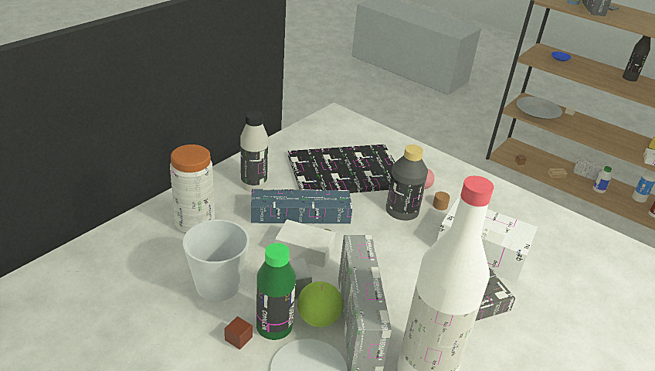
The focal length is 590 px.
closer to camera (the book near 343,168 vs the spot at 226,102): the book near 343,168
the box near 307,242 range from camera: 0.908 metres
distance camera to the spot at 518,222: 0.944 metres
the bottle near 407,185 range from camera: 0.976 metres
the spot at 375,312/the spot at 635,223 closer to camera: the spot at 375,312
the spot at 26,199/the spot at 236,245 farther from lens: the spot at 26,199
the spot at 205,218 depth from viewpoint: 0.935 metres
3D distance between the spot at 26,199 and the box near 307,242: 0.501 metres
